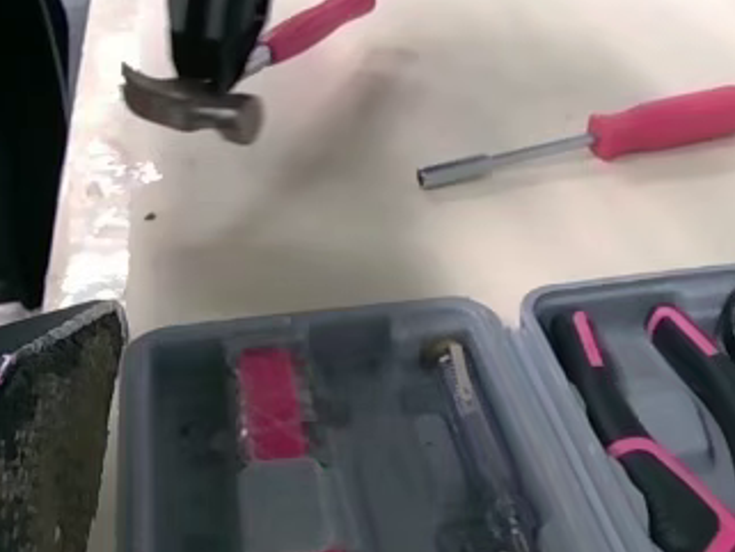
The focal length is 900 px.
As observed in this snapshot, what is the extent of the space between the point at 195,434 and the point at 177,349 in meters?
0.032

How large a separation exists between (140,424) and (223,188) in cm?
14.9

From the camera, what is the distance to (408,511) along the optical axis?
0.792ft

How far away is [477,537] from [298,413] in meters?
0.062

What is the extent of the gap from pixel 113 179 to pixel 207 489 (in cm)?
19.0

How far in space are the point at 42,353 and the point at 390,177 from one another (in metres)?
0.318

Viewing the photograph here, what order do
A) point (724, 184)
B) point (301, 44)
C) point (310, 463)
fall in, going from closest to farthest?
point (310, 463)
point (724, 184)
point (301, 44)

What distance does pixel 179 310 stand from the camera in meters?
0.321

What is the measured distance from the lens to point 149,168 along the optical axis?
39.9 centimetres

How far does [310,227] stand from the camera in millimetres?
359

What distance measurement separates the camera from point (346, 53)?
48.8 cm

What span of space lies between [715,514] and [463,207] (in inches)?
6.88

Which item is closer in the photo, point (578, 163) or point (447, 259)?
point (447, 259)

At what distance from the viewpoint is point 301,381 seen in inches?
10.81

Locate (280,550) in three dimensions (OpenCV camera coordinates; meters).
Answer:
(-0.022, 0.068, 0.223)

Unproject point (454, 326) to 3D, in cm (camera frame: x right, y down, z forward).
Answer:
(2.7, 1.6, 28.7)

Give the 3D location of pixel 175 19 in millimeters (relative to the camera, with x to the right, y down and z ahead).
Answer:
(-77, -103, 357)

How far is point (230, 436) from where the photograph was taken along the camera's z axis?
0.261 meters

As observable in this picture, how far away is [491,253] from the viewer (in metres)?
0.346

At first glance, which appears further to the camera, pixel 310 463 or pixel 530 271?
pixel 530 271

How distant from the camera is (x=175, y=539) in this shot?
0.759 feet

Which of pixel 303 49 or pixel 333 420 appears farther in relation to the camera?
pixel 303 49

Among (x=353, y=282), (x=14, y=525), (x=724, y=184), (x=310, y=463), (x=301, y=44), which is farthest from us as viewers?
(x=301, y=44)
